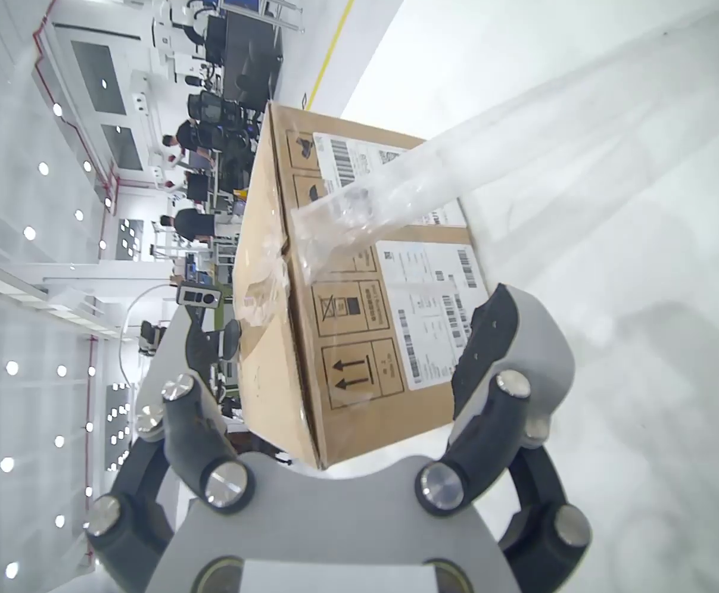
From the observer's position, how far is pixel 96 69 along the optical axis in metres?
4.14

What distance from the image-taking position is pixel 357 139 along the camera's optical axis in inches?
8.35

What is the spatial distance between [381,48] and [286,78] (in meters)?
4.09

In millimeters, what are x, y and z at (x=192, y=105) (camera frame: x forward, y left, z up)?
(3390, 2166, 2470)

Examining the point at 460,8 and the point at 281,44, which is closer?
the point at 460,8

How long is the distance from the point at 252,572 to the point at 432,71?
0.36 meters

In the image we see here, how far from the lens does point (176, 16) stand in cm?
293.5

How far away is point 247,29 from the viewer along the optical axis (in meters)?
3.04

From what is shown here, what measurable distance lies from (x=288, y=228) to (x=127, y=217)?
7.41 metres

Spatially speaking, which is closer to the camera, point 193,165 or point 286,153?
point 286,153

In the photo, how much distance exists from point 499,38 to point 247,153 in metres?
4.29

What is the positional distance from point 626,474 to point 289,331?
0.21m

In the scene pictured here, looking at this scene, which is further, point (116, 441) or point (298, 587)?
point (116, 441)

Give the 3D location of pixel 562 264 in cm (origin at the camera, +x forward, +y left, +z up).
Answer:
(18.2, -12.9, 2.0)

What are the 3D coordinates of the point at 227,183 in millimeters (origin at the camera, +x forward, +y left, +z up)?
(3961, 1934, 1641)

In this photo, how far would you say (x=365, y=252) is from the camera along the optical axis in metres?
0.19

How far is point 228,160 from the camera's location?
3771mm

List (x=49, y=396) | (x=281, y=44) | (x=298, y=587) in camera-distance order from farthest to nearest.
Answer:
(x=49, y=396), (x=281, y=44), (x=298, y=587)

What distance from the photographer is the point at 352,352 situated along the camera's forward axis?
0.542 ft

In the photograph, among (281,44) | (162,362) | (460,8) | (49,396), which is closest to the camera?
(162,362)

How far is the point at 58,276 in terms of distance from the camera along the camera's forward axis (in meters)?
4.47

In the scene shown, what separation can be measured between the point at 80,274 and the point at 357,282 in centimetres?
670.0

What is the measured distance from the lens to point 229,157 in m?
3.74
